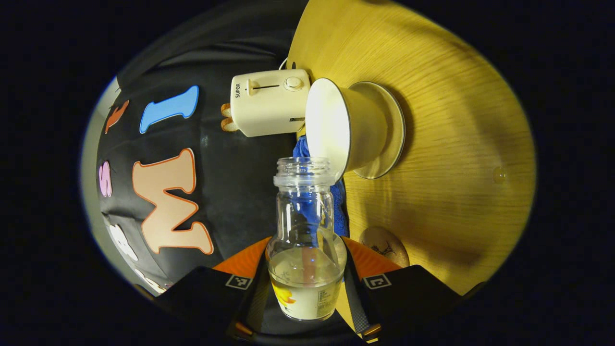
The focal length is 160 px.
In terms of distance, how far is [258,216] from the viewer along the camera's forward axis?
0.435 m

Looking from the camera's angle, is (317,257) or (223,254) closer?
(317,257)

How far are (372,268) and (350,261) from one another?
1.7 cm

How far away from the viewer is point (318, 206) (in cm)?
8.9

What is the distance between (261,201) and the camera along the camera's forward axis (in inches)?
17.48

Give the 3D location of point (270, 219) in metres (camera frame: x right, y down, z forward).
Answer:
(-0.113, 0.153, 0.445)

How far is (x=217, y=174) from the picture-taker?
0.427 meters

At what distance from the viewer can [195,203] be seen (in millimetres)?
391

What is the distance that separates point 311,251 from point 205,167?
487 mm

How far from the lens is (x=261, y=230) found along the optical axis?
1.419 ft

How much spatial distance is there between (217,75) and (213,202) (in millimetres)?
491

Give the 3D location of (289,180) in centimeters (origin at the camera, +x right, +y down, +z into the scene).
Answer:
(-1.0, 0.3, 8.6)

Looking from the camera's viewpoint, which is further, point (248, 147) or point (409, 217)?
point (248, 147)

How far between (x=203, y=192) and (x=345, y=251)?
1.565ft

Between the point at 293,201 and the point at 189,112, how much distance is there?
21.46 inches

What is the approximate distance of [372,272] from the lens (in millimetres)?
67

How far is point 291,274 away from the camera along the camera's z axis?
0.249 feet

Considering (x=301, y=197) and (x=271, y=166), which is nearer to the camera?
(x=301, y=197)

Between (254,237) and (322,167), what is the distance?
43.6cm

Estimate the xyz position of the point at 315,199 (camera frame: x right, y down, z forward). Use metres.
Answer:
(0.005, 0.015, 0.088)

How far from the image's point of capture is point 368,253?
92mm
